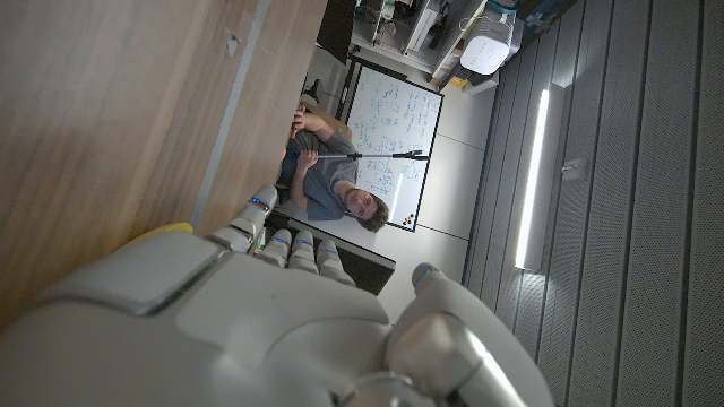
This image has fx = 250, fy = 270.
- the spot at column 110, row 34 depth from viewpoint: 0.112 metres
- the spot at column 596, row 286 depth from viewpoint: 1.299 metres
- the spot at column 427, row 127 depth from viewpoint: 2.186 metres
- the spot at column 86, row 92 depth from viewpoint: 0.109 metres
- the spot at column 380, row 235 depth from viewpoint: 2.309 metres
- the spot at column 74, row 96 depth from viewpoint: 0.105 metres
